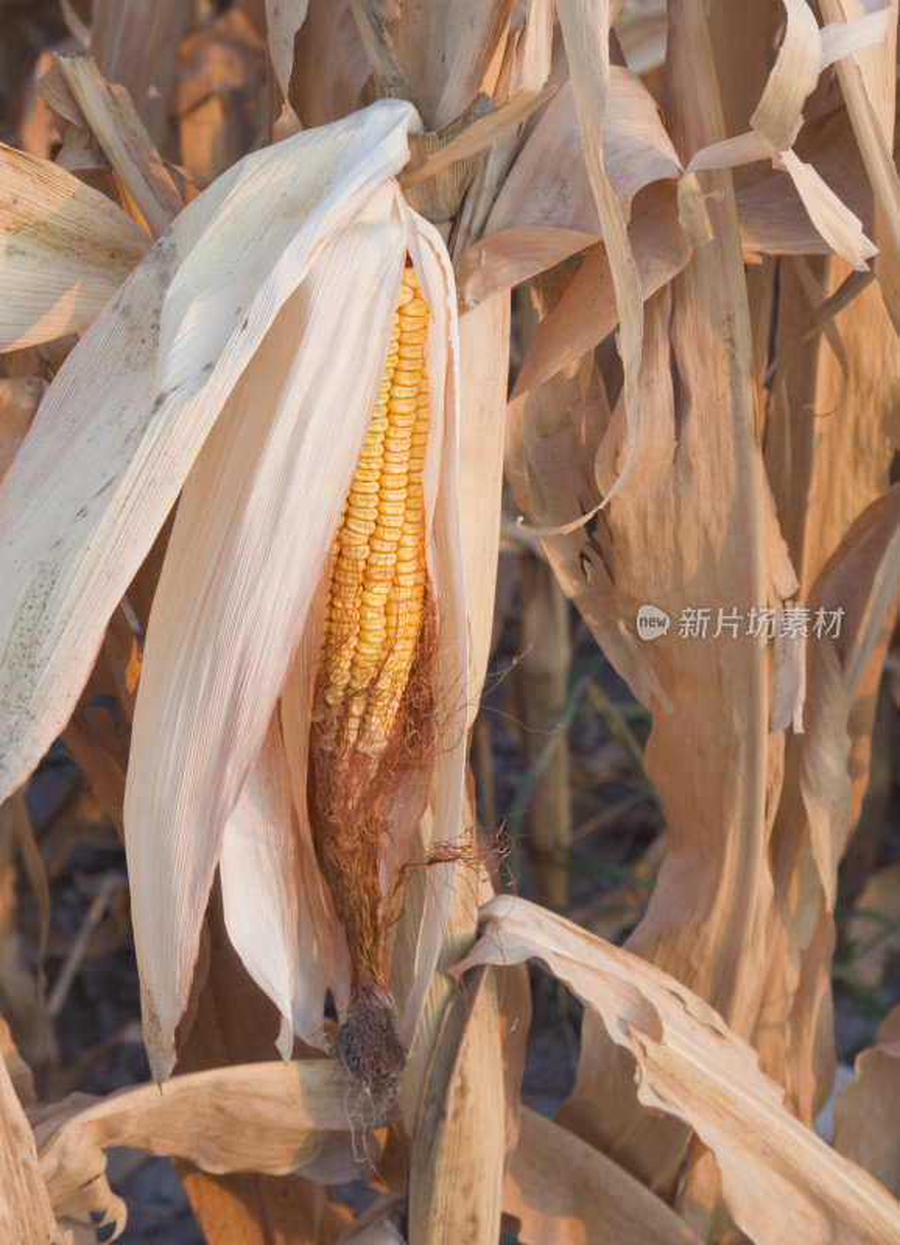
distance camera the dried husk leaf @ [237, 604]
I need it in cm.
The depth is 59.2 cm.
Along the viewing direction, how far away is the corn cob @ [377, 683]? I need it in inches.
Looks like 24.5 in.
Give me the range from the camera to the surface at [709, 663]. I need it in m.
That's 0.728 m.
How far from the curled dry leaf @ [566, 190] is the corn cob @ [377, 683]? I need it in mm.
About 174 mm apart.
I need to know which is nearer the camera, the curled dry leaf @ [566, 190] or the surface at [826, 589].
Looks like the curled dry leaf @ [566, 190].
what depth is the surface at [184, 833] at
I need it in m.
I'd estimate 0.602 m.
